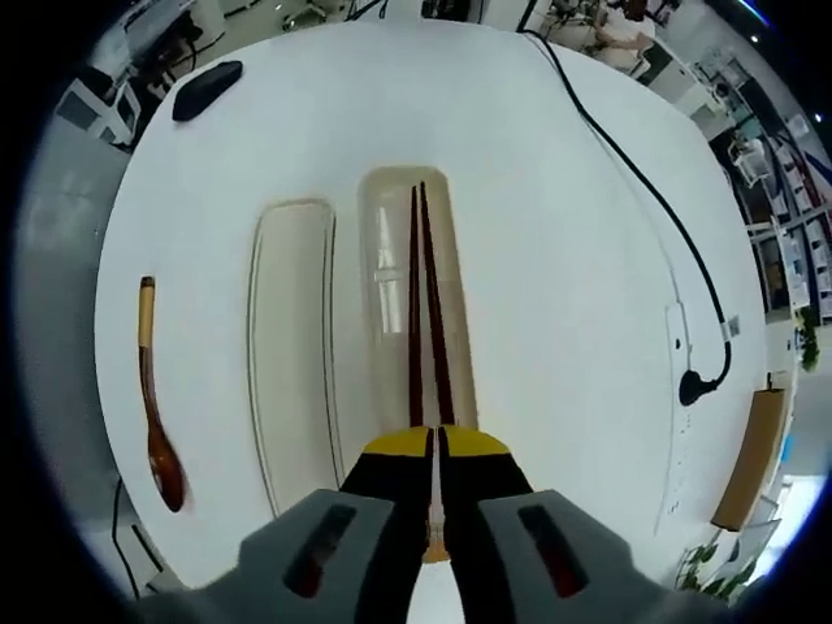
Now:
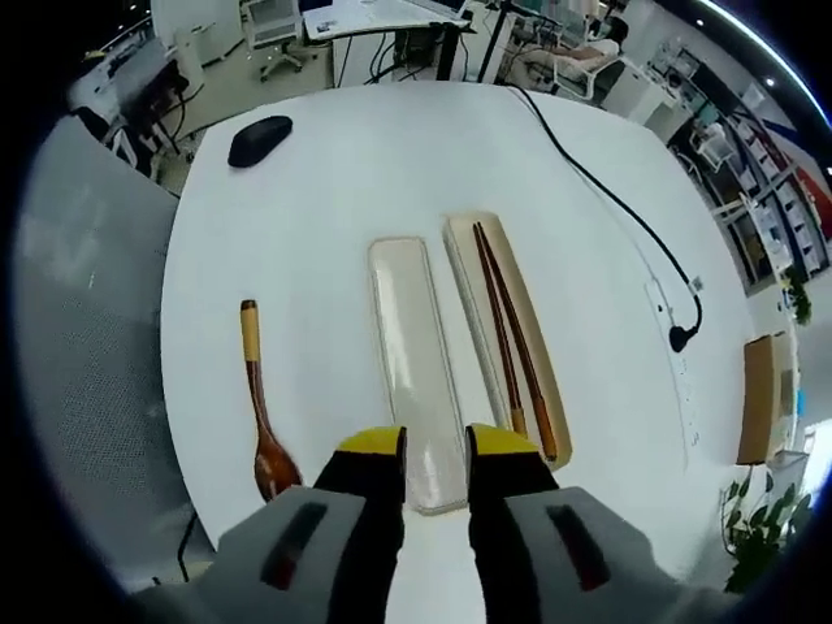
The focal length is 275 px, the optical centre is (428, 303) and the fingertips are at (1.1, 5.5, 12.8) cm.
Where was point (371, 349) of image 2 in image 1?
[241, 341]
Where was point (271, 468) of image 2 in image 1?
[156, 463]
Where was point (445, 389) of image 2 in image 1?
[319, 392]
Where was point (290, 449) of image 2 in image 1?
[173, 445]
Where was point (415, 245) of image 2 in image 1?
[319, 210]
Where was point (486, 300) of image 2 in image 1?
[406, 286]
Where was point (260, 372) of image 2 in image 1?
[151, 359]
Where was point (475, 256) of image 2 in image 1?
[405, 227]
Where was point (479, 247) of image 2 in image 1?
[412, 216]
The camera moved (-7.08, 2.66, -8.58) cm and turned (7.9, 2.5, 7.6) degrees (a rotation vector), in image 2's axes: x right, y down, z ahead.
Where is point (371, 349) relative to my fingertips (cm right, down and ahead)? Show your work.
Match in image 1: (241, 341)
Lens distortion: too large to triangulate
Depth by eye ≈ 21.5 cm
Right of the camera = (x − centre x) × depth / focal length = (371 − 428) × 21.5 / 275 = -4.5 cm
Down from the camera = (y − centre y) × depth / focal length = (349 − 303) × 21.5 / 275 = 3.6 cm
Offset = (right, down, depth) − fingertips = (-4.5, 3.6, 21.5) − (1.1, 5.5, 12.8) = (-5.6, -1.9, 8.7) cm
Between the fingers? no
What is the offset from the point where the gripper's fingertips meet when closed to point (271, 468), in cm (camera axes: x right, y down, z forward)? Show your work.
Match in image 1: (156, 463)
Lens distortion: too large to triangulate
Depth by eye ≈ 16.2 cm
Right of the camera ≈ -12.5 cm
Down from the camera ≈ 13.1 cm
Offset = (right, down, depth) − fingertips = (-12.5, 13.1, 16.2) − (1.1, 5.5, 12.8) = (-13.6, 7.6, 3.4) cm
Between the fingers? no
